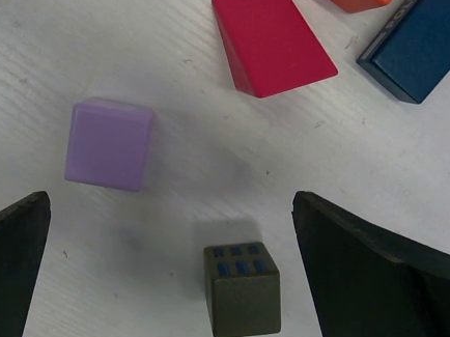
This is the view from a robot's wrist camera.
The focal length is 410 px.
**If this photo were mirrored horizontally, would the dark cube at column 242, row 290 appear to the left or right of the purple cube at column 109, row 144? Format: JSON**
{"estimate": "left"}

**If the purple cube at column 109, row 144 and the dark cube at column 242, row 290 were accidentally swapped, on which side of the purple cube at column 109, row 144 would the dark cube at column 242, row 290 then be, left or right? Format: JSON**
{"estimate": "left"}

